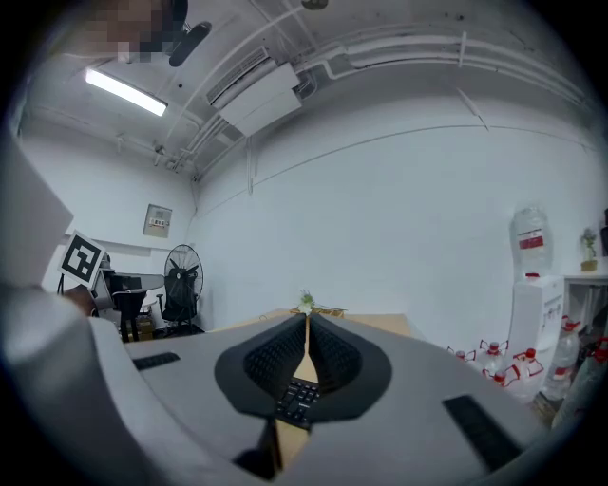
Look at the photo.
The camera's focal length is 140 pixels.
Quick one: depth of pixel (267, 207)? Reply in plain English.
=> The depth is 142.7 centimetres.
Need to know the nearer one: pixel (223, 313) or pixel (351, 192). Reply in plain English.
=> Pixel (351, 192) is nearer the lens.
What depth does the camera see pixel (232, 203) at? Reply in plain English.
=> Maybe 175.6 centimetres.
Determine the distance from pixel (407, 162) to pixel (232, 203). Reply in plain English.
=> That's roughly 196.6 centimetres.
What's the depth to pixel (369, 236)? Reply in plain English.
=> It's about 94.8 centimetres away.
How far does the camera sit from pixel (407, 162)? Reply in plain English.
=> 87.0 centimetres from the camera.
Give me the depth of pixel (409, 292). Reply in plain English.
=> Estimated at 77.4 centimetres.
